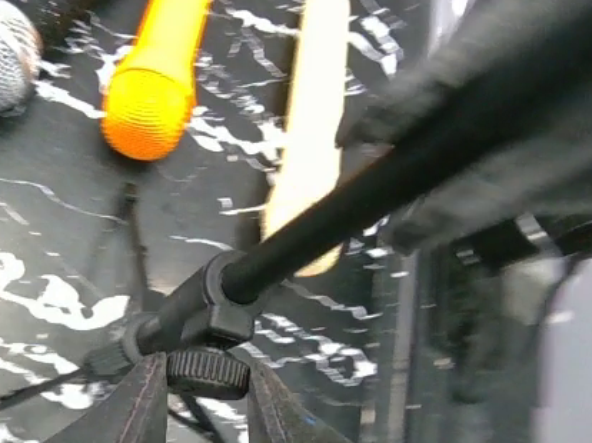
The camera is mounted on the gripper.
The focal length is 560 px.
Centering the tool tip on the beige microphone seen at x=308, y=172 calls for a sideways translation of 5.7cm right.
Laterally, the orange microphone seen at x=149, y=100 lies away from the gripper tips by 3.2cm left.
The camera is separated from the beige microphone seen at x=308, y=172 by 33.3cm.
